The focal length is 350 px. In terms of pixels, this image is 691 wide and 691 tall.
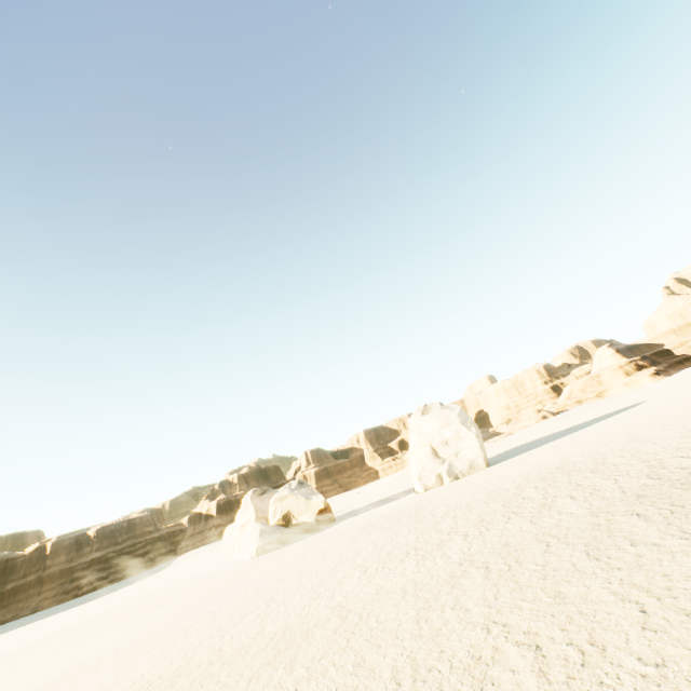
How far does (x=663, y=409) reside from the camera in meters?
23.5

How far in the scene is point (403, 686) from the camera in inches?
203

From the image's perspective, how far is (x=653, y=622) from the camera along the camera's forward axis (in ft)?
14.8

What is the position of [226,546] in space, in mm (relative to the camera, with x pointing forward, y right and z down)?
(40344, -13931, 23513)

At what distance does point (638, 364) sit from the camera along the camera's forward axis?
2488 inches

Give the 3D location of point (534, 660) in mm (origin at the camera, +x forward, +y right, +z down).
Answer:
(4641, 2545, 4227)

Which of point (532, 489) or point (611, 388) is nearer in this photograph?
point (532, 489)

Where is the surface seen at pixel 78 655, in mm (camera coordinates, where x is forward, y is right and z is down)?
(16391, -12677, 14726)

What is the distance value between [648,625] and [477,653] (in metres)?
2.31

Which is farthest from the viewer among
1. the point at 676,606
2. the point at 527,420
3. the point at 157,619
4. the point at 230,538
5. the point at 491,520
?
the point at 527,420

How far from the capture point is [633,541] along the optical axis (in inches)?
270

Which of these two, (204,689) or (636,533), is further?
(204,689)

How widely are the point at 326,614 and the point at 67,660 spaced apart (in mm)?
16380

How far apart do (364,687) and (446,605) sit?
98.0 inches

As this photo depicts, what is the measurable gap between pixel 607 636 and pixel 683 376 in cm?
6217

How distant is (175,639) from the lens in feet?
41.4

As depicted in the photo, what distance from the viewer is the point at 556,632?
5035 mm

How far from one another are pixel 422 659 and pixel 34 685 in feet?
60.3

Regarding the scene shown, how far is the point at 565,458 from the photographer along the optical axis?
19250 millimetres

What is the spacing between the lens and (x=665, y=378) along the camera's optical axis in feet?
189

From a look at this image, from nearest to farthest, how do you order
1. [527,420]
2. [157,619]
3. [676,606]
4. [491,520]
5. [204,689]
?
1. [676,606]
2. [204,689]
3. [491,520]
4. [157,619]
5. [527,420]

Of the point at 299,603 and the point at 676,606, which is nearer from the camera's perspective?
the point at 676,606

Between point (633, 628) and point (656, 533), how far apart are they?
10.7ft
